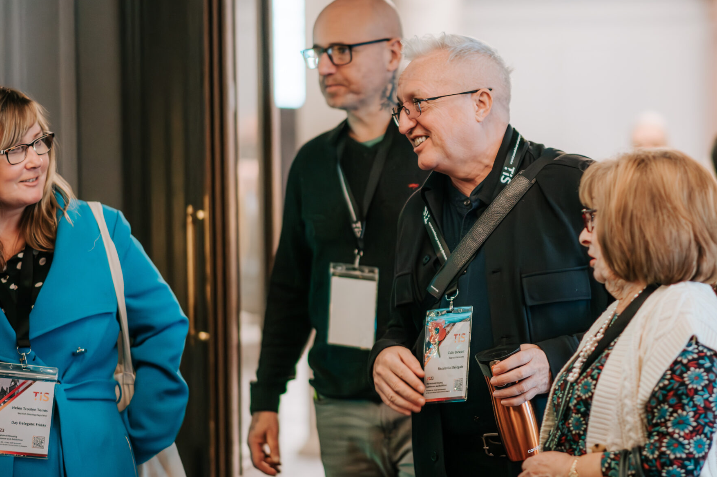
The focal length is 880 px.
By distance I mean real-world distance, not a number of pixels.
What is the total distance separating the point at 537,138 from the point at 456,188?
26.1 feet

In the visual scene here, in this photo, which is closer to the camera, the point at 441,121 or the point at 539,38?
the point at 441,121

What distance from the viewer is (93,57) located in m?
3.01

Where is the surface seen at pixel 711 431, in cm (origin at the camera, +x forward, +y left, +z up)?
(130, -53, -29)

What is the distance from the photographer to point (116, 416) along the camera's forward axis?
1.93m

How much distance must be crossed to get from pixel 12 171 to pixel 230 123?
1.22 meters

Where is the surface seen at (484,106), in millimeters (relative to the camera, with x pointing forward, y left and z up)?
(1916, -275, 288)

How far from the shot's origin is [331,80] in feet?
8.08

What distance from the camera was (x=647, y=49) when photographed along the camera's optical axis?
927cm

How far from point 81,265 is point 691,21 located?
8543 mm

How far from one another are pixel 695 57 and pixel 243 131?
7248mm

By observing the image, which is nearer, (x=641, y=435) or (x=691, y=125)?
(x=641, y=435)

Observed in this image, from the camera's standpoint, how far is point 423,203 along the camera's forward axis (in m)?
2.02

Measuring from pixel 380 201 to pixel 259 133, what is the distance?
1.05 meters

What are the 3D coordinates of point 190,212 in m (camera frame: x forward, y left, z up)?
(3.01, 0.57, 0.09)

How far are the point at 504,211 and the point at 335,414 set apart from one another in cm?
88

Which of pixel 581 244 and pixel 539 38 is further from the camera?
pixel 539 38

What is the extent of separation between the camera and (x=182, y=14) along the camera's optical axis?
9.85 feet

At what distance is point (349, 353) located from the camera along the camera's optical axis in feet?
7.91

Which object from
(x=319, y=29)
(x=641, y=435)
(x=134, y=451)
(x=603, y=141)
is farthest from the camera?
(x=603, y=141)

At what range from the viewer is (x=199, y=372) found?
3034 millimetres

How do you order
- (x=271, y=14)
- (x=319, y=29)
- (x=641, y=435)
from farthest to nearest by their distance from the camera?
(x=271, y=14)
(x=319, y=29)
(x=641, y=435)

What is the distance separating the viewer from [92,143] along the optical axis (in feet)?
9.91
